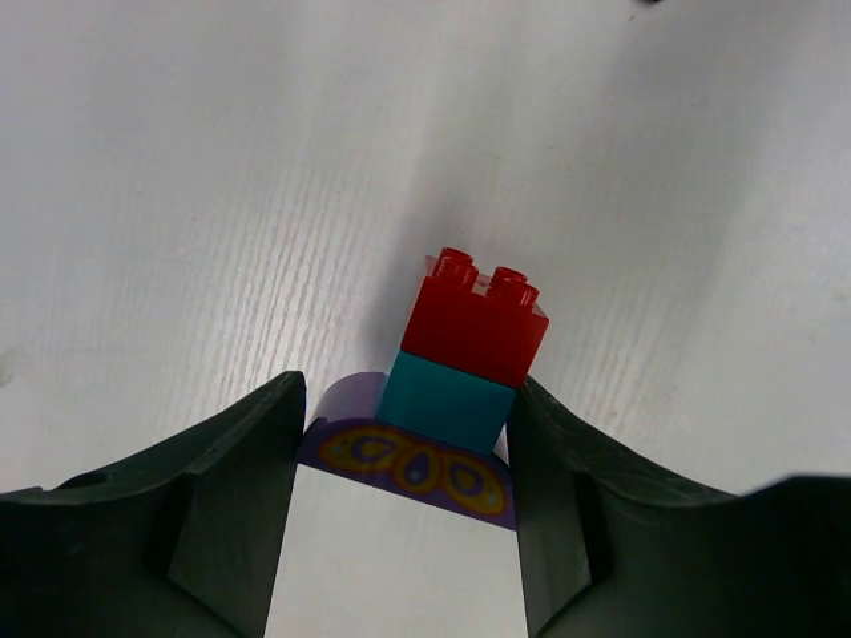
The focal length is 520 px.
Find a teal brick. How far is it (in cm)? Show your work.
Location: (432, 399)
Endpoints: (387, 384), (503, 423)
Apparent span = √((503 − 387)² + (423 − 384)²) = 122 px
Physical span ≈ 3.0 cm
Distance from the camera = focal length × physical span / apparent span = 520 × 3.0 / 122 = 12.8 cm
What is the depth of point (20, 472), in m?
0.202
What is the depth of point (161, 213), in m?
0.181
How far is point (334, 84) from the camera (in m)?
0.171
